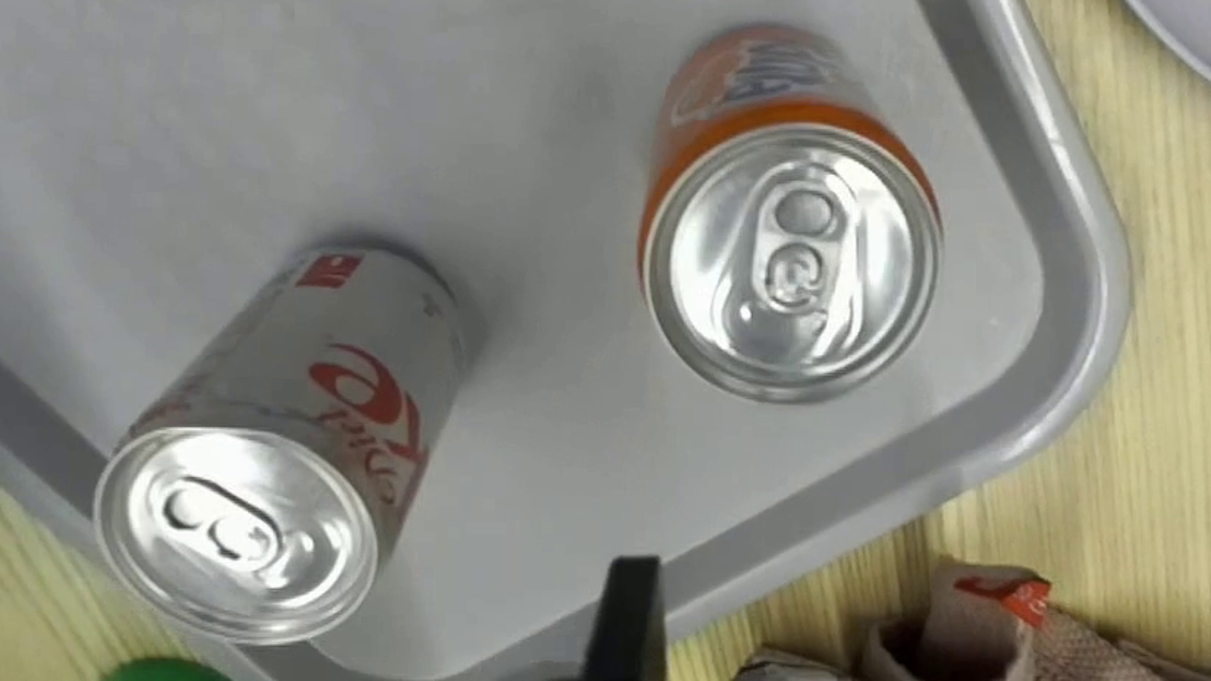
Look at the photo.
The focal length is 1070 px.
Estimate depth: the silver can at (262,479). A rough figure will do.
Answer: 209 millimeters
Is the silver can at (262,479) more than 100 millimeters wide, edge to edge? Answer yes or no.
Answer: no
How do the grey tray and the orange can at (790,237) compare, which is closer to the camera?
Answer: the orange can
